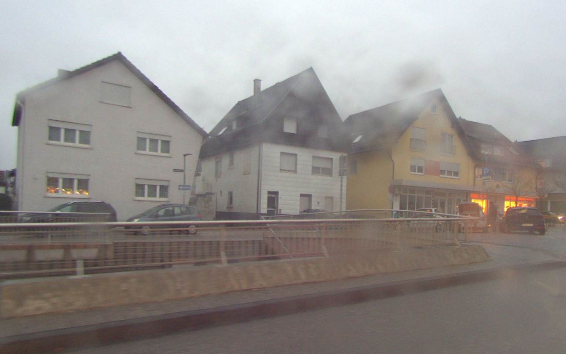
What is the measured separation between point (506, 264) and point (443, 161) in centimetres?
3265

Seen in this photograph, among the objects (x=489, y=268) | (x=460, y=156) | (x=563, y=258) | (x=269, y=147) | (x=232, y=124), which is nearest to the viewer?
(x=489, y=268)

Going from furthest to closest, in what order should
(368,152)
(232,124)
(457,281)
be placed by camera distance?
(368,152) > (232,124) > (457,281)

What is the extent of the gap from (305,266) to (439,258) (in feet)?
12.0

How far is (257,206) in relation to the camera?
30.3m

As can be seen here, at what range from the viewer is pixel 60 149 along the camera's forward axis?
2163cm

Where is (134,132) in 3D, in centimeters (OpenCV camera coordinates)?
(-916, -262, 2408)

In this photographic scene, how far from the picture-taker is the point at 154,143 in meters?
25.2

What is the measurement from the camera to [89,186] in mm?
22423

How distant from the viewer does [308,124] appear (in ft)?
108

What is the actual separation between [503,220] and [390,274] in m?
17.3

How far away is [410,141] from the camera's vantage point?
37.3m

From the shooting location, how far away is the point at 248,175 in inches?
1251

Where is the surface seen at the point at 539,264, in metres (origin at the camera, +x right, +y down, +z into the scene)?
(6.23, 2.04, 9.58)

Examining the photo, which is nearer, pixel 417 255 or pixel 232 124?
pixel 417 255

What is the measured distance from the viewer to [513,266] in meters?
8.80

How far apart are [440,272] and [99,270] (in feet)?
34.2

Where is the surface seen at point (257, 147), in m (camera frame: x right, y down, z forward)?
(-2.04, -2.18, 30.92)

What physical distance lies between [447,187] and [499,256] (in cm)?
3252

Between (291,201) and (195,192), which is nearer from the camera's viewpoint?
(291,201)

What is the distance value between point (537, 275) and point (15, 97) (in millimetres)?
23941

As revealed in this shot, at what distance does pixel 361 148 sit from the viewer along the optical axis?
126 feet

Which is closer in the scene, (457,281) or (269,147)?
(457,281)
